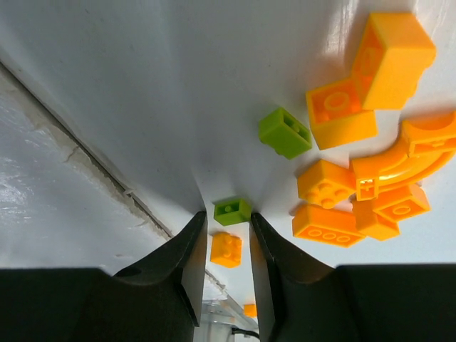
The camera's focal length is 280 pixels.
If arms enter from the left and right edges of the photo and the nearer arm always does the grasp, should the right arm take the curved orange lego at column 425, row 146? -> yes
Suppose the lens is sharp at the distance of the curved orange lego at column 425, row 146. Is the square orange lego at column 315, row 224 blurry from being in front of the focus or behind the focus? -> behind the focus
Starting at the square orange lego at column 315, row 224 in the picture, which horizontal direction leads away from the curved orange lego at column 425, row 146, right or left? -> left
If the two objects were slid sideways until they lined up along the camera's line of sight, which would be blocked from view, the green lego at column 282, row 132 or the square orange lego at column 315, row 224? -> the square orange lego
